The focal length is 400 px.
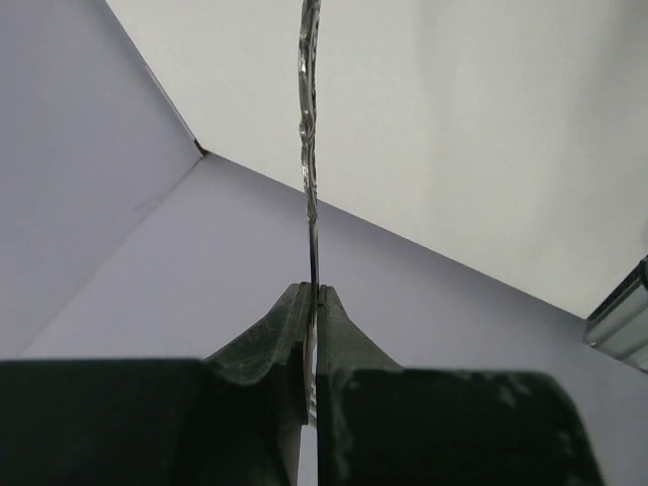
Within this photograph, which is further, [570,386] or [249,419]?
[570,386]

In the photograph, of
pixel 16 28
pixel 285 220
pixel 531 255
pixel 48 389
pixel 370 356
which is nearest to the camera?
pixel 48 389

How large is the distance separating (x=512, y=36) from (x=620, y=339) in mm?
387

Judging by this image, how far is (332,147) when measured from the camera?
49.6cm

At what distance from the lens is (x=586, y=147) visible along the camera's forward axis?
11.47 inches

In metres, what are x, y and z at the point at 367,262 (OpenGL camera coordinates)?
(0.061, -0.025, -0.627)

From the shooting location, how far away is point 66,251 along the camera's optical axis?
676 millimetres

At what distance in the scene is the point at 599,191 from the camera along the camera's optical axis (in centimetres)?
31.7

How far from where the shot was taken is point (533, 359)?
505 mm

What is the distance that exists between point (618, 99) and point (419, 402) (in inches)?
11.93

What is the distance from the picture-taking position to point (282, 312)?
0.111m

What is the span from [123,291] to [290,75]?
50.7cm

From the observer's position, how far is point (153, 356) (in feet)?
2.051

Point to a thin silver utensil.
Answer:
(309, 152)

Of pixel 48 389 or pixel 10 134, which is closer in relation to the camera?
pixel 48 389

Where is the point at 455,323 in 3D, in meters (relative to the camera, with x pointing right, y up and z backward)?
(0.176, -0.106, -0.550)

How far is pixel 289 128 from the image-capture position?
523 mm

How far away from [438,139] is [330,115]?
0.133 m
